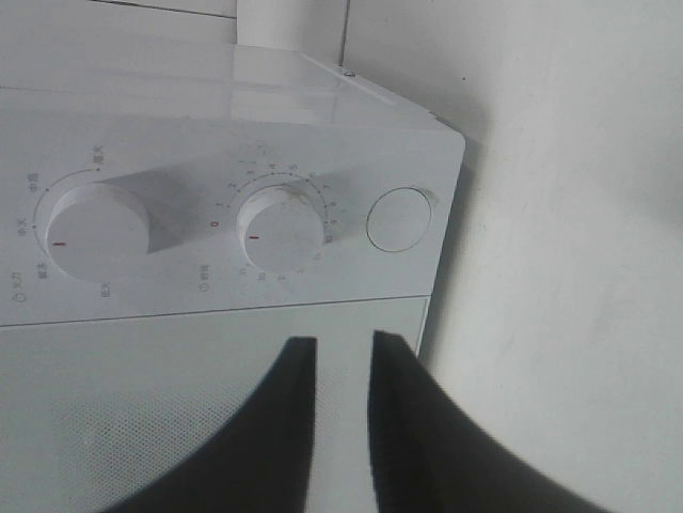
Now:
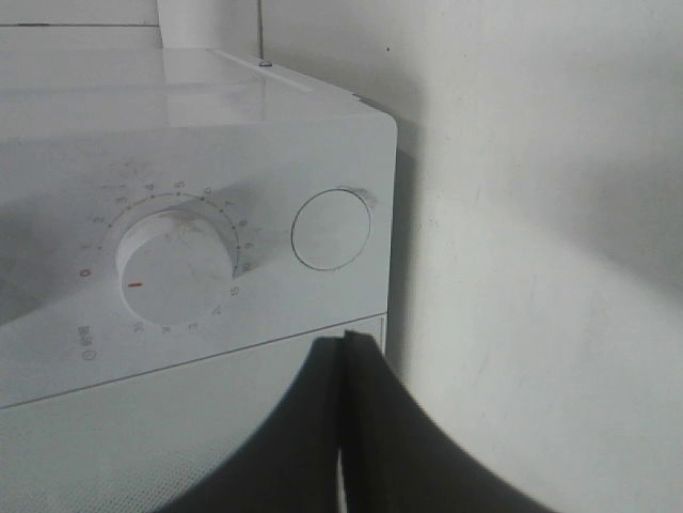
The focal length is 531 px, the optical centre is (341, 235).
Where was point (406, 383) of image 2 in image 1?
[436, 359]
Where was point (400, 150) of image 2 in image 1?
[464, 163]
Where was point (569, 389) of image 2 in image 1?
[575, 366]
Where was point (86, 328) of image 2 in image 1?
[206, 266]
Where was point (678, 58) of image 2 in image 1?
out of view
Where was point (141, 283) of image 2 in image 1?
[258, 237]
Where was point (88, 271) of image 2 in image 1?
[216, 223]
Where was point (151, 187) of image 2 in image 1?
[272, 166]
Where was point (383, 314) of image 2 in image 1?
[428, 296]
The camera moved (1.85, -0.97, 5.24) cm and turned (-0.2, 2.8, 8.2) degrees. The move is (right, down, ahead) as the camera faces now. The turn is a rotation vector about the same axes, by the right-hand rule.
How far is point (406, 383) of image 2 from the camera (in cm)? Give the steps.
Same point in image 1: (436, 359)
Lens distortion: small
Corrected for the turn = (436, 359) rotated by (0.2, -2.8, -8.2) degrees = (426, 343)
Shift in y = 343 - 383 = -40 px
Pixels from centre = 343 - 235 = 108 px
Depth = (focal length × move down - pixels from centre × move ahead) / shift = (531 × (-0.97) - 108 × 5.24) / (-40) = (-515.07 - 565.92) / (-40) = -1080.99 / (-40) = 27.0 cm
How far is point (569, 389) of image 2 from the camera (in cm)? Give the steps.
Same point in image 1: (575, 366)
Lens distortion: small
Corrected for the turn = (575, 366) rotated by (0.2, -2.8, -8.2) degrees = (560, 329)
Shift in y = 329 - 389 = -60 px
Pixels from centre = 329 - 235 = 94 px
Depth = (focal length × move down - pixels from centre × move ahead) / shift = (531 × (-0.97) - 94 × 5.24) / (-60) = (-515.07 - 492.56) / (-60) = -1007.63 / (-60) = 16.8 cm
